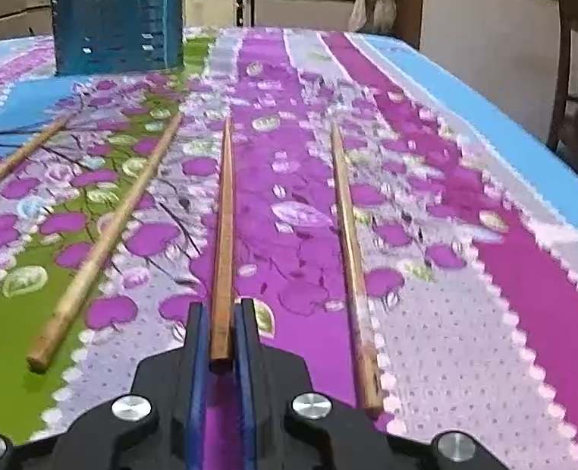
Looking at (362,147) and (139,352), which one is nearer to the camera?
(139,352)

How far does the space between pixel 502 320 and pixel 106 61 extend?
0.446m

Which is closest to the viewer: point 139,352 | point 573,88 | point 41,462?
point 41,462

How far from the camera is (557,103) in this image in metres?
1.675

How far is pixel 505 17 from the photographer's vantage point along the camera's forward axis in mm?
1511

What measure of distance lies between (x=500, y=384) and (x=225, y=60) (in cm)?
46.4

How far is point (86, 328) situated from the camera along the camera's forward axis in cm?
15.0

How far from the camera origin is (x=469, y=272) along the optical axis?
193 millimetres

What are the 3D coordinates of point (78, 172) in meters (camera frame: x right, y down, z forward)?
(-0.122, -0.036, 0.250)

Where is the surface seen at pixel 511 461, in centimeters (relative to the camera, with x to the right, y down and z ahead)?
(6.7, 6.6, 11.4)

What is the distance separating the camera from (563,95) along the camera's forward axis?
163.7 centimetres

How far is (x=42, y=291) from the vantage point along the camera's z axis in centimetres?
16.2

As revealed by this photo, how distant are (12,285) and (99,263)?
38 mm

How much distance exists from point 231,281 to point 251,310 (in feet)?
0.159

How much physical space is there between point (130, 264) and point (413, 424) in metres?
0.125

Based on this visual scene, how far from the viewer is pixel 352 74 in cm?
48.9

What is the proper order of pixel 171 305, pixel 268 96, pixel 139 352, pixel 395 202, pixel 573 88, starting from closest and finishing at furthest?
pixel 139 352 → pixel 171 305 → pixel 395 202 → pixel 268 96 → pixel 573 88

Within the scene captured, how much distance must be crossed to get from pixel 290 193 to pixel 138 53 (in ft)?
0.991

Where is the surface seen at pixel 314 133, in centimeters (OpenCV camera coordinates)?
(1.9, -7.1, 32.1)

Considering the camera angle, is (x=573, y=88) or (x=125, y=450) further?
(x=573, y=88)

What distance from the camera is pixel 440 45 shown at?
1526 mm

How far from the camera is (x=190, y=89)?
0.400 m

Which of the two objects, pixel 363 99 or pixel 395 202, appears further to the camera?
pixel 363 99
